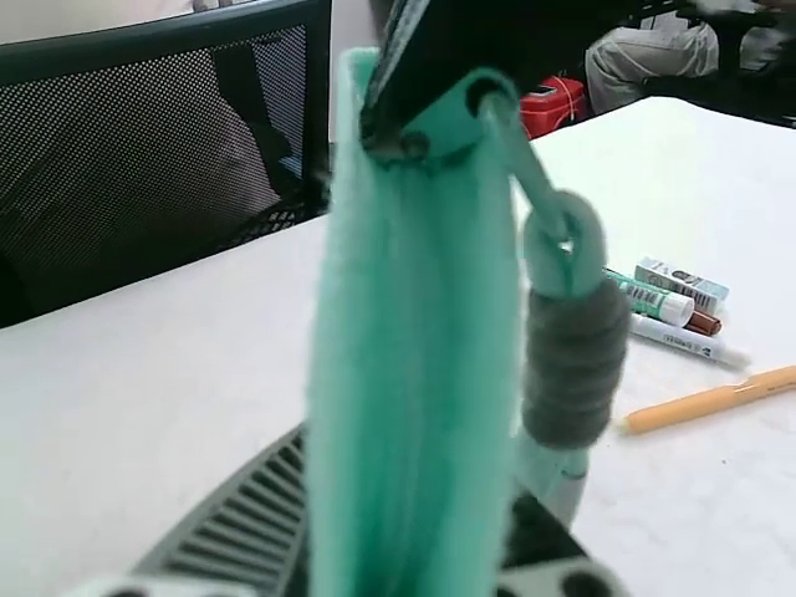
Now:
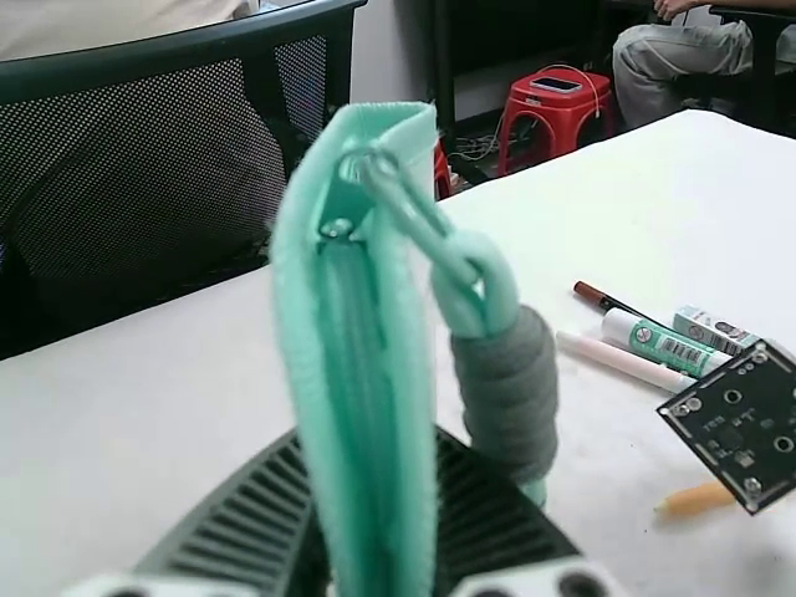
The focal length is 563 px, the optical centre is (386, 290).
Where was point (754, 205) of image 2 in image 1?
[716, 176]
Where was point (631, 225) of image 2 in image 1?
[600, 198]
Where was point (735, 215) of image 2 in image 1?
[698, 185]
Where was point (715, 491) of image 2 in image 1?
[671, 411]
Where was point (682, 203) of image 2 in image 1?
[648, 177]
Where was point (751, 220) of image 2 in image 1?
[713, 189]
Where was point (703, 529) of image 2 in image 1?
[662, 441]
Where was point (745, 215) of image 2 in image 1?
[707, 185]
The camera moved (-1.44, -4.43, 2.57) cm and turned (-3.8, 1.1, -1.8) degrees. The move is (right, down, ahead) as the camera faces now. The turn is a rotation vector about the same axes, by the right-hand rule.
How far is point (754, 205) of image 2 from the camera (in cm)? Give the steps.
Match in image 1: (716, 176)
Lens distortion: small
Without the rotation = (716, 176) rotated by (3.8, -1.1, 1.8) degrees = (710, 148)
Shift in y = 148 − 205 = -57 px
Pixels from centre = 148 − 290 = -142 px
Depth = (focal length × move down − pixels from centre × move ahead) ÷ shift = (563 × (-4.43) − (-142) × 2.57) ÷ (-57) = (-2494.09 − (-364.94)) ÷ (-57) = -2129.15 ÷ (-57) = 37.4 cm
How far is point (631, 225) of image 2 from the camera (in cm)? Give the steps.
Match in image 1: (600, 198)
Lens distortion: small
Without the rotation = (600, 198) rotated by (3.8, -1.1, 1.8) degrees = (594, 167)
Shift in y = 167 − 225 = -58 px
Pixels from centre = 167 − 290 = -123 px
Depth = (focal length × move down − pixels from centre × move ahead) ÷ shift = (563 × (-4.43) − (-123) × 2.57) ÷ (-58) = (-2494.09 − (-316.11)) ÷ (-58) = -2177.98 ÷ (-58) = 37.6 cm
